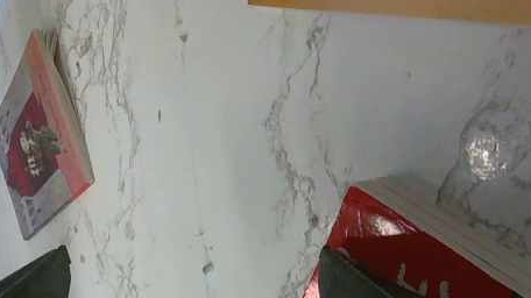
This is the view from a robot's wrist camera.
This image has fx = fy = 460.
Imagine someone sliding the orange-edged book at pixel (36, 137) over to the red book at pixel (394, 233). Right or left, in the image?
right

For moving the orange-edged book at pixel (36, 137) to the red book at pixel (394, 233), state the direction in the image: up or down.
down

Which way, closer to the camera or farther from it, must the red book at pixel (394, 233) be carried to arrive at the orange-edged book at pixel (36, 137)?
farther

